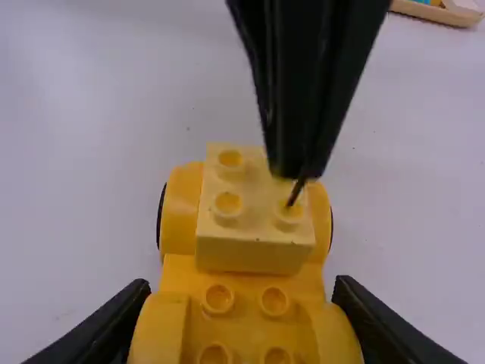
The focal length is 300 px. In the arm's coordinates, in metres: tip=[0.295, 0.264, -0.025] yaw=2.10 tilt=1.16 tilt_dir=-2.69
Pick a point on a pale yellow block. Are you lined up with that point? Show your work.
Pale yellow block: at (254, 246)
Going straight down, the gripper lands at: (245, 294)
Offset right in the picture ~ -0.002 m
Offset up in the picture ~ 0.003 m
Picture right, in the arm's axes = (cos(yaw), sin(yaw)) = (cos(2.10), sin(2.10)) = (-0.505, 0.863)
Picture up, in the arm's axes = (-sin(yaw), cos(yaw)) = (-0.863, -0.505)
Move = offset right * picture right + offset up * picture up = -0.002 * (-0.505, 0.863) + 0.003 * (-0.863, -0.505) = (-0.002, -0.003) m
New position = tip + move = (0.295, 0.264) + (-0.002, -0.003) = (0.293, 0.261) m
Distance to move = sqrt((-0.002)**2 + (-0.003)**2) = 0.004 m
Lined up (within 0.02 m)? 0.004 < 0.02, so yes
